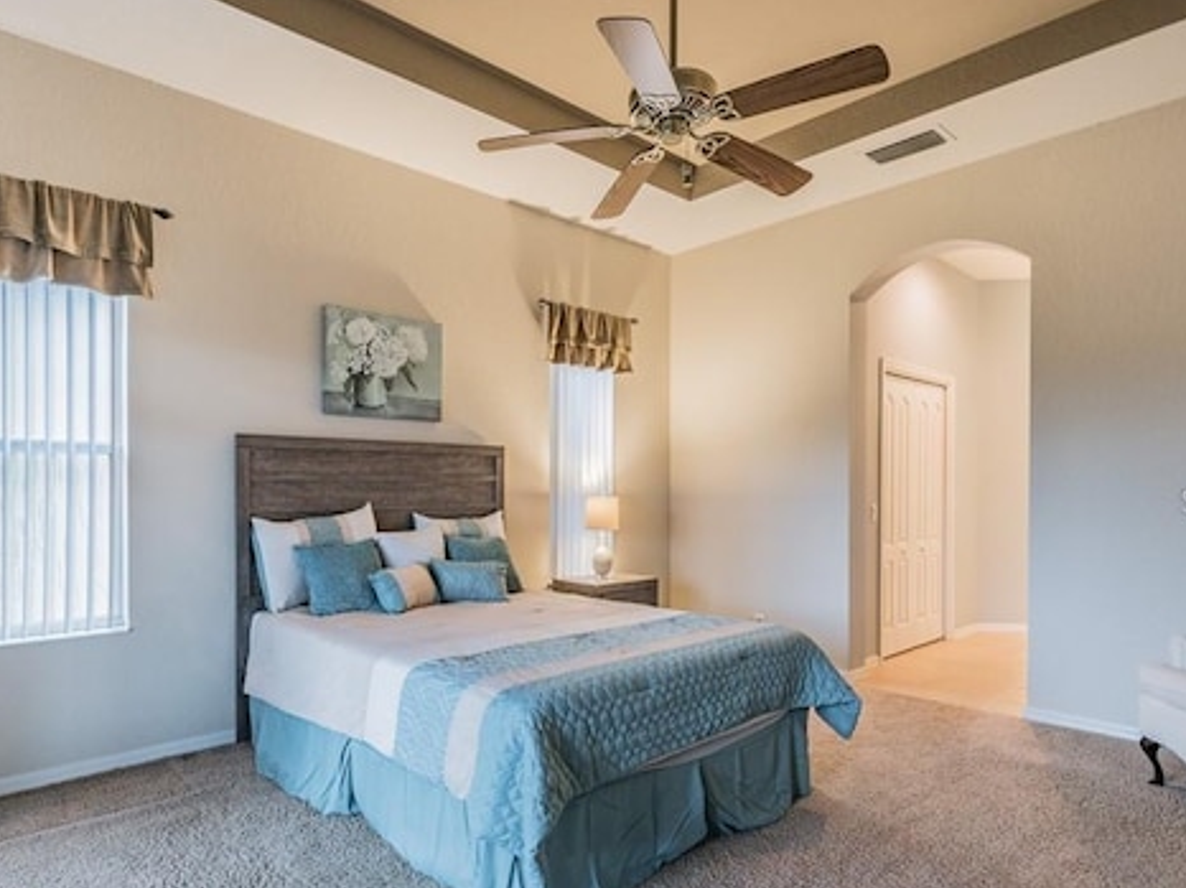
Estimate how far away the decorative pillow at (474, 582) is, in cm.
370.1
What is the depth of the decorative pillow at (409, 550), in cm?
381.6
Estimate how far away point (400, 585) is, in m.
3.46
